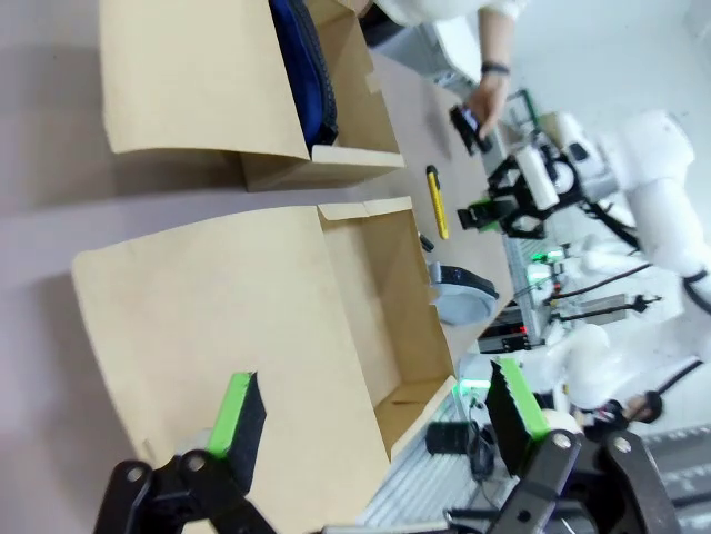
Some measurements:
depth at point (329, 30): 47.9 centimeters
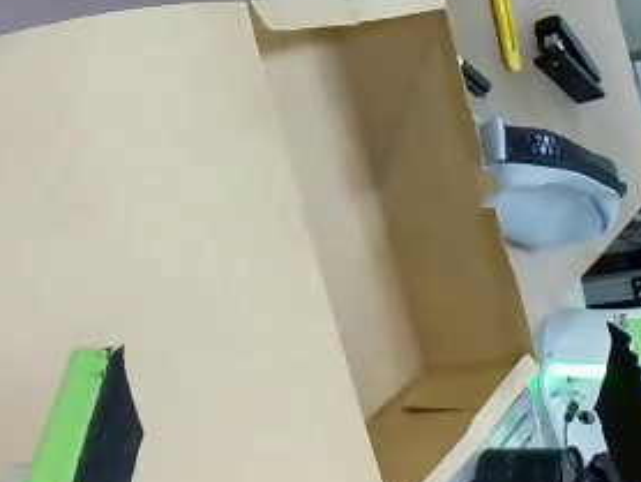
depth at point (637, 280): 212.8 centimeters
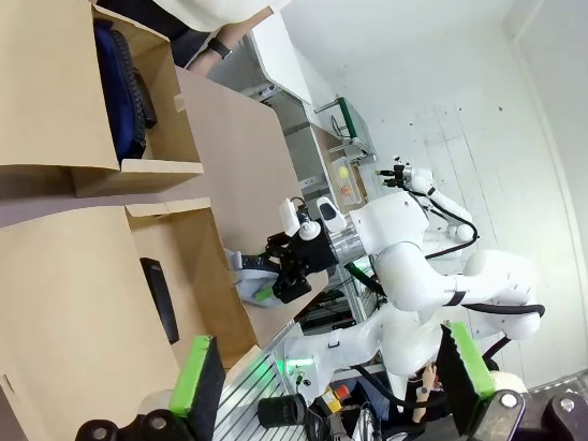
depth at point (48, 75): 30.9 centimeters
